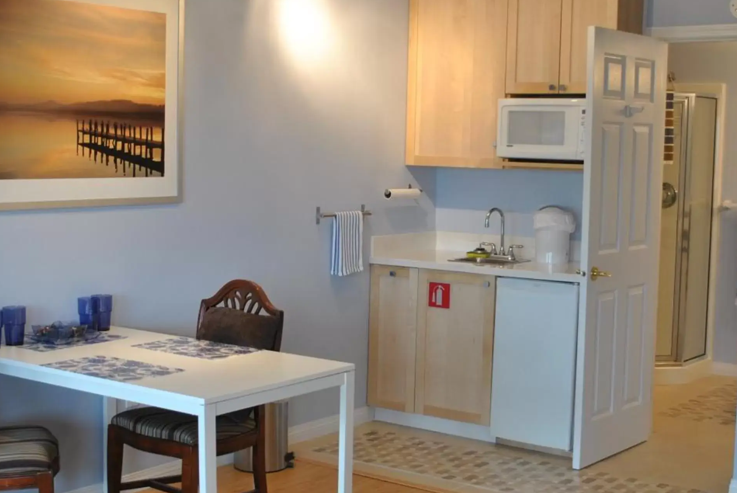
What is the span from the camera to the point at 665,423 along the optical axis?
6.13 m

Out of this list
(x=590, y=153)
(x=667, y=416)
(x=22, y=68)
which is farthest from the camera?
(x=667, y=416)

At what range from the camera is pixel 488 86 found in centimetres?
582

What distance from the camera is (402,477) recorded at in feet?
16.4

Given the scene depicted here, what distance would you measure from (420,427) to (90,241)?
2228 millimetres

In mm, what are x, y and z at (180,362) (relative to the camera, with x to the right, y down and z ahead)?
(-656, 405, 3891)

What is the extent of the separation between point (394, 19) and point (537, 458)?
95.2 inches

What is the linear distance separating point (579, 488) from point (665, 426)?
4.51 ft

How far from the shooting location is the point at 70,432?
447cm

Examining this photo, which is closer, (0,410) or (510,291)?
(0,410)

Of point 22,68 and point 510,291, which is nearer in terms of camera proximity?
point 22,68

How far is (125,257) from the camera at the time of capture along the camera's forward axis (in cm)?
463

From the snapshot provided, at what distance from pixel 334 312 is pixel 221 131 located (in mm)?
1230

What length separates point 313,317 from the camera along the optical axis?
5.66m

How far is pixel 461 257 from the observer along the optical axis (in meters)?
6.09

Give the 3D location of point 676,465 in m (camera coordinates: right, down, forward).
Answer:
(1.47, 1.04, 5.29)

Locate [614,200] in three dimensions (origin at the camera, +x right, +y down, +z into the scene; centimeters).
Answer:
(115, -22, 521)

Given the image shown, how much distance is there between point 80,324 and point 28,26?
1.14m

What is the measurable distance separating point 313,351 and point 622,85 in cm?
200

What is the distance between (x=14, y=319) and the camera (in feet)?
13.3

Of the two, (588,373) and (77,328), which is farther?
(588,373)

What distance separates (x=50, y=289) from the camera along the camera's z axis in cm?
434

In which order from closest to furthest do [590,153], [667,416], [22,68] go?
[22,68] → [590,153] → [667,416]
